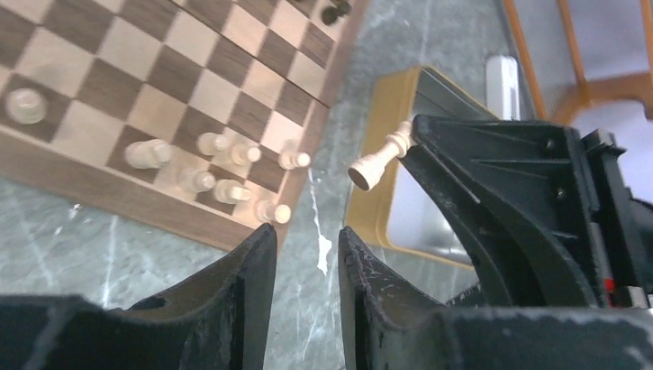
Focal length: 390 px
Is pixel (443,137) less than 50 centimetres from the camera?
Yes
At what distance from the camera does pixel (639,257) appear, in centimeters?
Around 17.9 centimetres
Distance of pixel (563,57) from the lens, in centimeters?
Around 66.6 centimetres
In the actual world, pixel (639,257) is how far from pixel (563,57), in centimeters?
Around 60.9 centimetres
